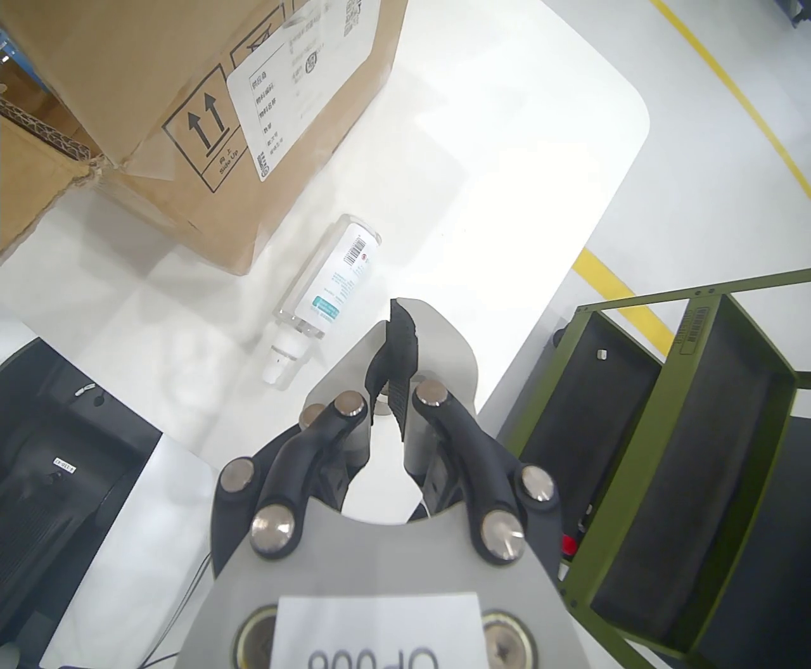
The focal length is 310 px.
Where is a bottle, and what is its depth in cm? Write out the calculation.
Location: (311, 305)
Edges: (263, 378), (365, 224)
Span in pixels = √((365 - 263)² + (378 - 224)²) = 185 px
True span ≈ 14.0 cm
Depth = focal length · true span / span in pixels = 310 · 14.0 / 185 = 23.5 cm
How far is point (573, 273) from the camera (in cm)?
105.3
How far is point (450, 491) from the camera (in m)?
0.075
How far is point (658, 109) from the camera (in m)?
1.184
